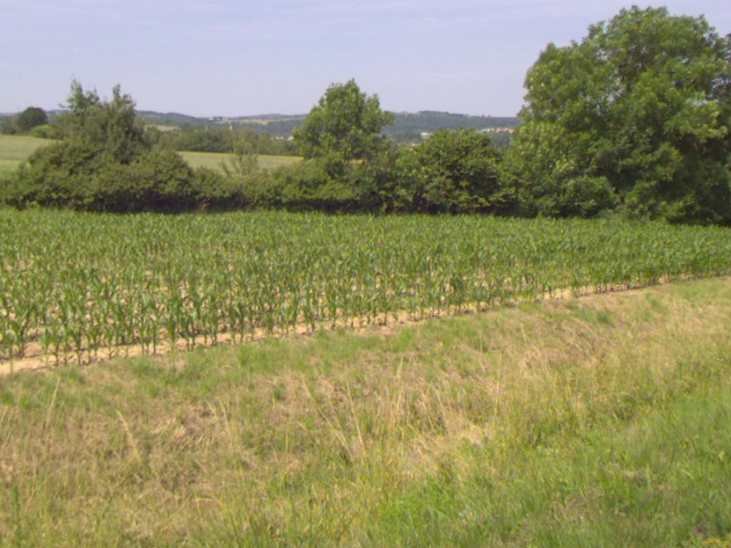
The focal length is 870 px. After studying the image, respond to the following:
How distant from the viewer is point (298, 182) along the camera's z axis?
38.3 metres

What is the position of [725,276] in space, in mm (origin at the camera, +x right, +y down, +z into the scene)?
(9027, -26, 24370)

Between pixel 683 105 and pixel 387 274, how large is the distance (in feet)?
109

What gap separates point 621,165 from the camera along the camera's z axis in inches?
1861

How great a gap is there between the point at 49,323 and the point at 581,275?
13.7 m

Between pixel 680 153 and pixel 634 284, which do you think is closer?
pixel 634 284

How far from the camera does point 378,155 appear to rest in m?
39.8

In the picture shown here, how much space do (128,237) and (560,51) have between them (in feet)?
107

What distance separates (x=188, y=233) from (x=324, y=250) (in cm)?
472

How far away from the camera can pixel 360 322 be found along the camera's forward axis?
1447cm

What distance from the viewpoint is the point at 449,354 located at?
1342cm

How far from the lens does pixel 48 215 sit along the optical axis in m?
28.5

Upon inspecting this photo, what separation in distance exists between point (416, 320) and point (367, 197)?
25411 millimetres

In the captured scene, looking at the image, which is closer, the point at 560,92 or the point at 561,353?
the point at 561,353

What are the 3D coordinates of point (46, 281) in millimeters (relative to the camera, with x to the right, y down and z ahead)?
(-5329, 152, 14059)

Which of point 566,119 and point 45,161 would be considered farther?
point 566,119

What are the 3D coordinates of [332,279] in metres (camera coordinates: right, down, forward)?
(-0.66, 0.10, 17.02)

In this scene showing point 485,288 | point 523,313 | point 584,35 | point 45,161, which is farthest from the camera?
point 584,35

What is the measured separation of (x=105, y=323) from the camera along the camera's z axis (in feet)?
39.5

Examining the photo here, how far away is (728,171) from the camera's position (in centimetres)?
4899

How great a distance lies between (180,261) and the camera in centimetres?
1696

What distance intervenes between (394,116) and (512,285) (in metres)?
23.4

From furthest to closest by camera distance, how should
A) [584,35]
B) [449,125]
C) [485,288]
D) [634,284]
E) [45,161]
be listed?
[584,35] → [449,125] → [45,161] → [634,284] → [485,288]
